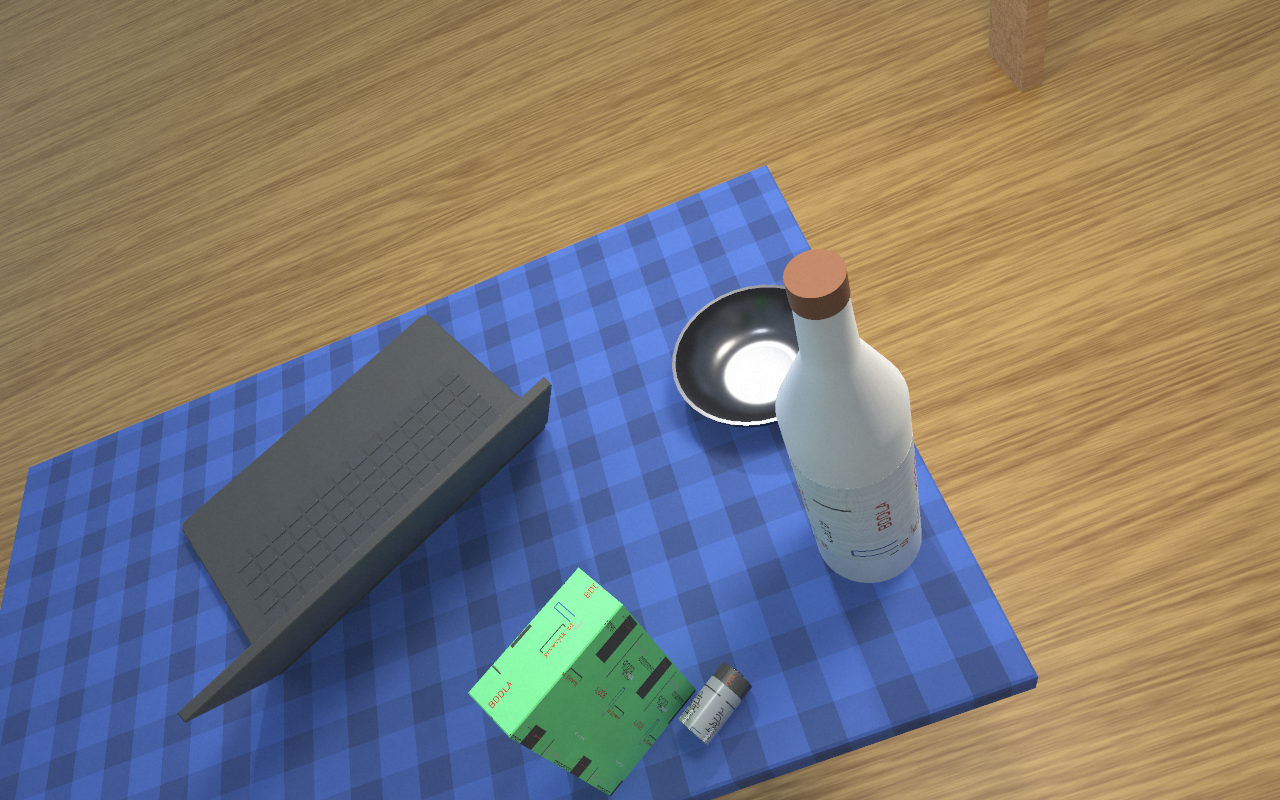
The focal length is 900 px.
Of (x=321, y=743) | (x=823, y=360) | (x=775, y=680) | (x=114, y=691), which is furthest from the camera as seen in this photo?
(x=114, y=691)

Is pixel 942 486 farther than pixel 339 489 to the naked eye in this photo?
Yes

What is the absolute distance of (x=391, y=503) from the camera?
31.39 inches

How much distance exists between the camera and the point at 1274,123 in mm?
1594

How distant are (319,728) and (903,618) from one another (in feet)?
1.50

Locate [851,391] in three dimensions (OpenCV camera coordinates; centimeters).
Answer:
(11.2, -0.4, 47.7)

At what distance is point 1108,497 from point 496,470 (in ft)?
3.21

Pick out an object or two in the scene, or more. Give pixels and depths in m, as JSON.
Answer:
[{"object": "bottle", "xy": [847, 430], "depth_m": 0.489}, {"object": "laptop", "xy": [352, 495], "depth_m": 0.815}]

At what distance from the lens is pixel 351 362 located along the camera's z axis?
92.8cm

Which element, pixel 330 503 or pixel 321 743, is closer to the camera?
pixel 321 743

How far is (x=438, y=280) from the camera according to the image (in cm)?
201.0

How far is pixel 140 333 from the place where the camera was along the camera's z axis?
2.22m

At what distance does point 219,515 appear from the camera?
85.0 centimetres

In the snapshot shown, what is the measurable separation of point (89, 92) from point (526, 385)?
2.96 metres

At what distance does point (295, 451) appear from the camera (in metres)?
0.87

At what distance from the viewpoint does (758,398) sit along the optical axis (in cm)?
75.6

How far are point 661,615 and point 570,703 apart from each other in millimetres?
177

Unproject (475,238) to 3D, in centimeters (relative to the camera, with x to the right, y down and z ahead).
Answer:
(-37.4, -36.7, 205.0)
